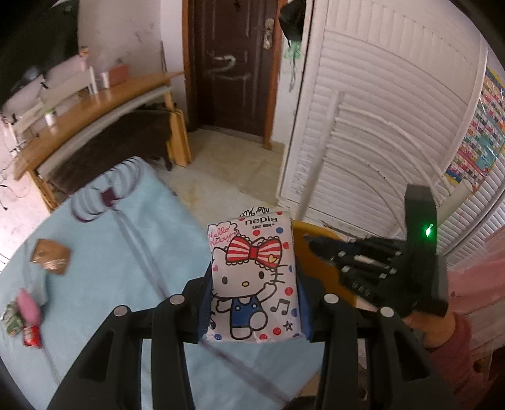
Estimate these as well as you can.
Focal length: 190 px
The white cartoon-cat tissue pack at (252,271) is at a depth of 9.9 cm.
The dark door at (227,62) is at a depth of 122.1 cm.
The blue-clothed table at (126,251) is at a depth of 17.7 cm.
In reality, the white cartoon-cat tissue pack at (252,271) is 4.5 cm wide.
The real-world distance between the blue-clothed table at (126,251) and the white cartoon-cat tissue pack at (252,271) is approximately 16.0 cm.
